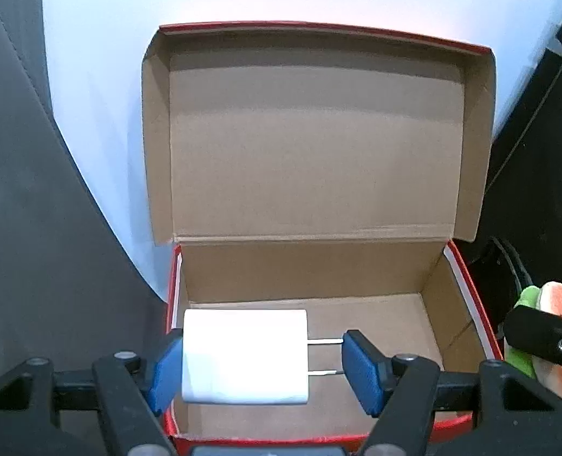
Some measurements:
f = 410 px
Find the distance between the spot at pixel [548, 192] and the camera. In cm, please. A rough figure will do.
38 cm
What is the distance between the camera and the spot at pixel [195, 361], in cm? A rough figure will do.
14 cm
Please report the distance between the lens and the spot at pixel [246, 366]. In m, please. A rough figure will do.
0.14 m
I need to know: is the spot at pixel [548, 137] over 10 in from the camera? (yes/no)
yes
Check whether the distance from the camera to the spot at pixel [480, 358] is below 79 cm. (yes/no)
yes
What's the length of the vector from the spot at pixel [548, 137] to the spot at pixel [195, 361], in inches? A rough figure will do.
17 in
